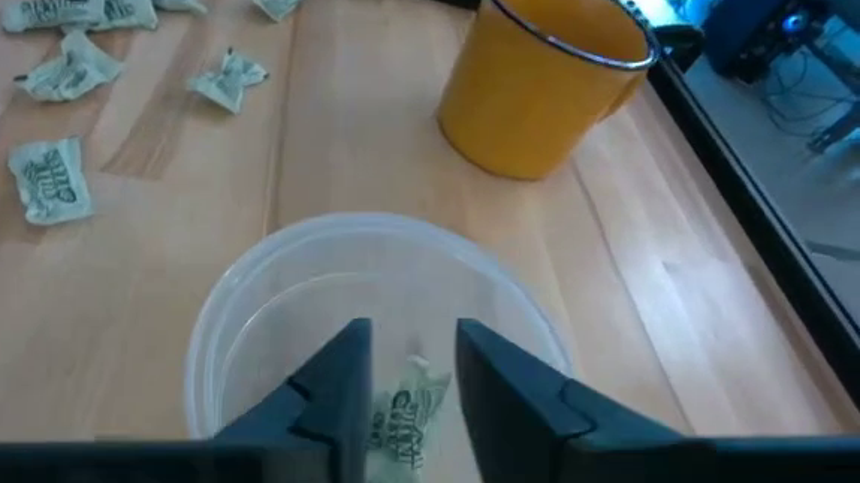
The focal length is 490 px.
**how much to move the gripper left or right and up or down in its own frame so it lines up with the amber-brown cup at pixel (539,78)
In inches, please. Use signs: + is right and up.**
(3.0, 2.2)

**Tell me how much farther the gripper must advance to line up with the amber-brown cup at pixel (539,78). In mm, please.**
188

